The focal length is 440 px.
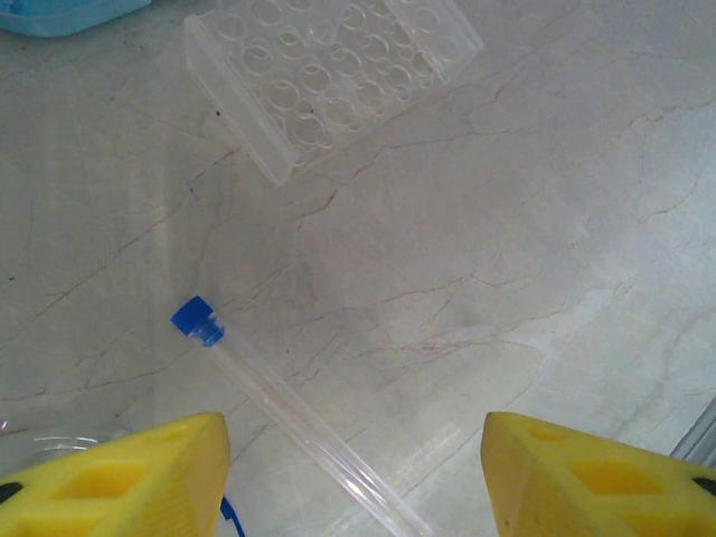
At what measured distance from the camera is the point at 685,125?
1.091ft

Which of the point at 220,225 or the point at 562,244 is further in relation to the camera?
the point at 562,244

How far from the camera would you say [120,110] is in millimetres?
202

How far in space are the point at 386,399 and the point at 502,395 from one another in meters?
0.068

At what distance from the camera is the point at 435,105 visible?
0.260 meters

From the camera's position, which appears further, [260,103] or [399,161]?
[399,161]

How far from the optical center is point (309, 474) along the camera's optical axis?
197mm

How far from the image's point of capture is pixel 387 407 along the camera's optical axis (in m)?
0.214

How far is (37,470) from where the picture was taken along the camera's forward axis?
0.067 metres

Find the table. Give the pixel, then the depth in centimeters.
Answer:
[526, 279], 25.6 centimeters

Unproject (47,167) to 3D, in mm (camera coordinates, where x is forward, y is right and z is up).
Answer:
(187, -131, 44)

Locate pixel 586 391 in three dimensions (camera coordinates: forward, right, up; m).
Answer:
(0.254, 0.137, -0.071)

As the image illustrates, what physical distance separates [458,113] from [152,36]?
171 mm

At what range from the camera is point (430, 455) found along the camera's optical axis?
0.216m

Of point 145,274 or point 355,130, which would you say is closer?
point 145,274

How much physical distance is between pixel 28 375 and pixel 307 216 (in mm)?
135

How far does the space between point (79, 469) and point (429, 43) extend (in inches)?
9.82

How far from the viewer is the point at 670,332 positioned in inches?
11.20
